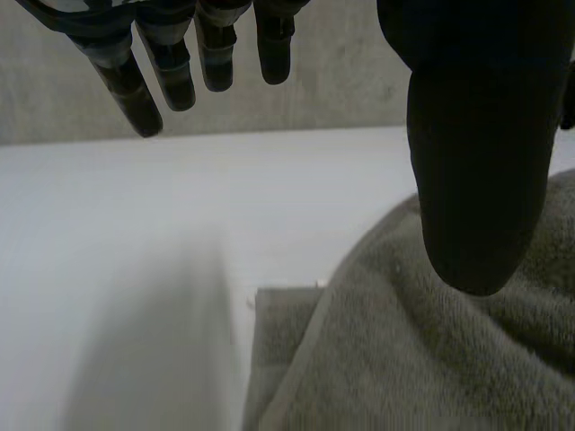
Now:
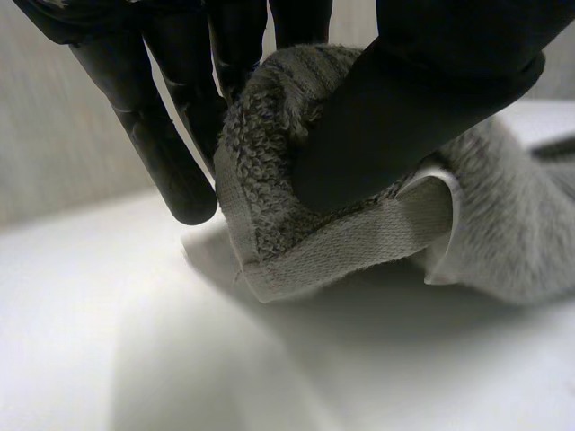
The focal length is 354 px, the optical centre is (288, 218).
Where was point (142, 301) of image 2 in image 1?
[128, 254]
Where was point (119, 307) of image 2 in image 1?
[107, 256]
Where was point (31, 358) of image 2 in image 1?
[20, 285]
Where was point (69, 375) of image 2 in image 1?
[48, 307]
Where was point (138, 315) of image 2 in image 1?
[121, 267]
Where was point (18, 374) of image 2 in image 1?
[5, 296]
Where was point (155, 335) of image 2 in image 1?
[131, 289]
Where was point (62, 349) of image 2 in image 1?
[47, 283]
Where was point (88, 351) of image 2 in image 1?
[69, 290]
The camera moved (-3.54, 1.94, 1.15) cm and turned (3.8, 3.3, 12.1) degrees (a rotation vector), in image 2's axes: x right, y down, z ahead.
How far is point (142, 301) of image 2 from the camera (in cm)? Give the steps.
In image 1: (128, 254)
Lens distortion: small
Corrected for the turn = (128, 254) rotated by (-3.8, -3.3, -12.1) degrees = (115, 316)
Disparity in x = 115 - 142 = -27 px
Pixels from centre = 115 - 288 = -173 px
Depth = (focal length * move right - pixels from centre * move ahead) / disparity = (354 * (-3.54) - (-173) * 1.15) / (-27) = (-1253.16 - (-198.95)) / (-27) = -1054.21 / (-27) = 39.0 cm
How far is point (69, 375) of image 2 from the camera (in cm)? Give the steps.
In image 1: (48, 307)
Lens distortion: small
Corrected for the turn = (48, 307) rotated by (-3.8, -3.3, -12.1) degrees = (39, 391)
Disparity in x = 39 - 69 = -30 px
Pixels from centre = 39 - 288 = -249 px
Depth = (focal length * move right - pixels from centre * move ahead) / disparity = (354 * (-3.54) - (-249) * 1.15) / (-30) = (-1253.16 - (-286.35)) / (-30) = -966.81 / (-30) = 32.2 cm
